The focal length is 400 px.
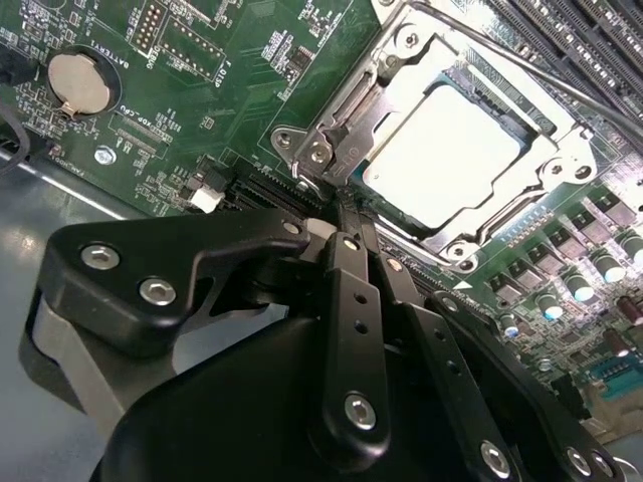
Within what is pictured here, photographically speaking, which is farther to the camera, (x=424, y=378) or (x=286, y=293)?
(x=286, y=293)

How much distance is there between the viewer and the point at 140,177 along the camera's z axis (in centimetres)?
15.7

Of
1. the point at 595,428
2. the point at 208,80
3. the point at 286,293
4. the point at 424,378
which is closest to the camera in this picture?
the point at 424,378

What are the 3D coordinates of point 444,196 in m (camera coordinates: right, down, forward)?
(0.046, -0.016, 0.145)

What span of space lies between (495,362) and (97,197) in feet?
0.504

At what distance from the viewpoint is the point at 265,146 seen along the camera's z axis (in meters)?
0.146

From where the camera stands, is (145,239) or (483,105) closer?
(145,239)

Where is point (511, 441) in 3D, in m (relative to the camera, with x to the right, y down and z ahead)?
(0.043, 0.045, 0.088)

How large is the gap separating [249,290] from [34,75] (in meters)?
0.109

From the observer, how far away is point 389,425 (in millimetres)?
63

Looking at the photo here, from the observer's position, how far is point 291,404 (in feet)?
0.219

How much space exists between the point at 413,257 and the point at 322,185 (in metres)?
0.053

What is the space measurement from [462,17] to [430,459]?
11.7cm

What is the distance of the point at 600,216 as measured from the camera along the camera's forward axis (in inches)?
6.01

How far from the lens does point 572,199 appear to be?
0.495ft

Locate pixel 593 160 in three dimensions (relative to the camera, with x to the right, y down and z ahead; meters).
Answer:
(0.097, -0.028, 0.140)

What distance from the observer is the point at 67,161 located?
0.154 metres

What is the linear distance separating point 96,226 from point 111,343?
2.3cm

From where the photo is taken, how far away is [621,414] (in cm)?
19.5

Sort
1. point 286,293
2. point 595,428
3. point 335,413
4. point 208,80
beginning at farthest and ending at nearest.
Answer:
point 595,428 > point 208,80 > point 286,293 > point 335,413

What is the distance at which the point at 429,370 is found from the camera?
0.081 metres

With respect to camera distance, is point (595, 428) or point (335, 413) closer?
point (335, 413)

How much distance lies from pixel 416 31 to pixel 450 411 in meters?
0.102
